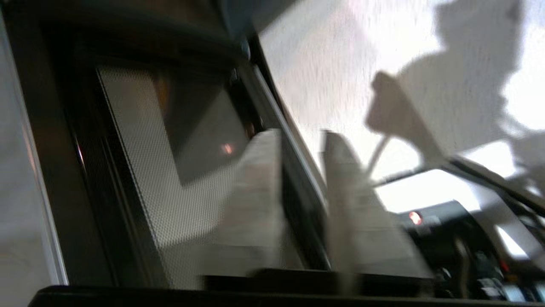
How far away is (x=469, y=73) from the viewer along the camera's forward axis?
0.249 metres

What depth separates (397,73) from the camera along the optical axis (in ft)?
0.941

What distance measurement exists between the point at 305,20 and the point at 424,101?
0.562 ft

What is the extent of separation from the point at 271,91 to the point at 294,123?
0.053 metres

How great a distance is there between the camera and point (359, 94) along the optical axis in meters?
0.315

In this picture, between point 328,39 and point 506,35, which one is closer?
point 506,35

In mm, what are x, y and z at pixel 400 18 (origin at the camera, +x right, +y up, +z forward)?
(130, 138, 278)

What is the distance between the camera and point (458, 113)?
0.847 feet

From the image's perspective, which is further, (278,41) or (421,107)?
(278,41)

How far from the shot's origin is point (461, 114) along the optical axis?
10.09 inches

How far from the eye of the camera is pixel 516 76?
230mm

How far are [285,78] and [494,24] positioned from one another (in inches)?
8.64

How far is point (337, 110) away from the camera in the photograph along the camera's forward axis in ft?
1.095

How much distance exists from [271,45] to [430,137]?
8.81 inches

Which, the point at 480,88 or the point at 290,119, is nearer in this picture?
the point at 480,88

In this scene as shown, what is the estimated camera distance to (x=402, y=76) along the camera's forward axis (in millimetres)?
284

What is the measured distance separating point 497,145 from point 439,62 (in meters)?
0.094

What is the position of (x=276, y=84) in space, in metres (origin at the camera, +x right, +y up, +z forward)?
(0.004, 0.092, 0.363)

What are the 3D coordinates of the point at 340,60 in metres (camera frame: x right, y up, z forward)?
(0.079, 0.110, 0.322)

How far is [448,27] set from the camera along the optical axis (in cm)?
25.4

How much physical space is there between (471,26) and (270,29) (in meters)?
0.225
